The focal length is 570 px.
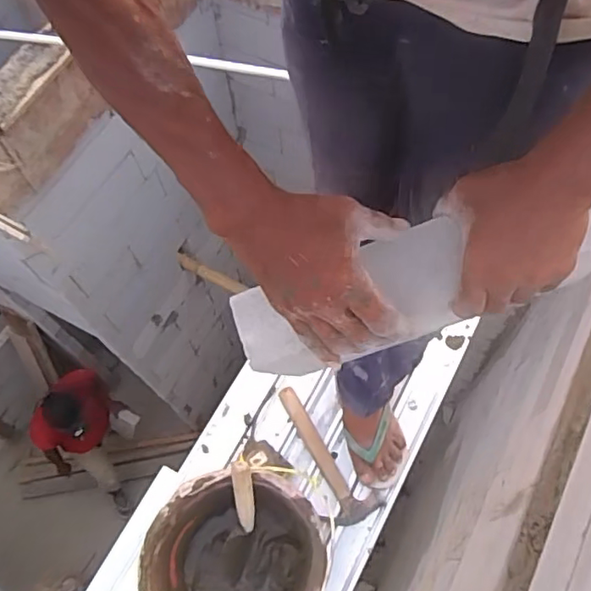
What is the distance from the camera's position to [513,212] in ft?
1.43

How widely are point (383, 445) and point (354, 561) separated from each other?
0.21 meters

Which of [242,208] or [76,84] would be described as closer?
[242,208]

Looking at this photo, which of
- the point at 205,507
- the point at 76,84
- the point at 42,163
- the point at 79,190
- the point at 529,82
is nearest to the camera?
the point at 529,82

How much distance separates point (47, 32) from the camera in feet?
5.58

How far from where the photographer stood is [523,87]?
0.46 meters

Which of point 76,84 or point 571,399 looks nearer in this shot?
point 571,399

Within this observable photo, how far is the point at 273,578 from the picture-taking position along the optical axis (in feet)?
3.27

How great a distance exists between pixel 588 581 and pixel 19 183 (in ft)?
5.72

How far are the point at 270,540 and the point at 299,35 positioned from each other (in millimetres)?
812

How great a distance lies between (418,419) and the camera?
1.15 m

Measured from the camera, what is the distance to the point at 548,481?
1.20 m

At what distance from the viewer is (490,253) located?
44.5 centimetres

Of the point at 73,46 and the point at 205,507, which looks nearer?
the point at 73,46

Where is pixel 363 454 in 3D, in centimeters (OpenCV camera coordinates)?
(13.0, 30.3, 109.3)

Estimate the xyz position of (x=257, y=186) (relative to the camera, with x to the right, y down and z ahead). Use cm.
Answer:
(-2.8, -8.0, 42.3)

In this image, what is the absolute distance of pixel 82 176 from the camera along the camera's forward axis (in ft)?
6.77

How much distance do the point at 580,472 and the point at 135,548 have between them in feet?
2.79

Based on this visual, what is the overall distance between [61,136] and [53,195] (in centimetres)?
19.8

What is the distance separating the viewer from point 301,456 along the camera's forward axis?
1.12 meters

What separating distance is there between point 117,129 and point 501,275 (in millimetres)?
2005

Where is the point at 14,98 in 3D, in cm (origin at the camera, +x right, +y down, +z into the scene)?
(-79.9, -56.0, 162.9)

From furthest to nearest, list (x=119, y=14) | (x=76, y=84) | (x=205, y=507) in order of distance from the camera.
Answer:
(x=76, y=84), (x=205, y=507), (x=119, y=14)
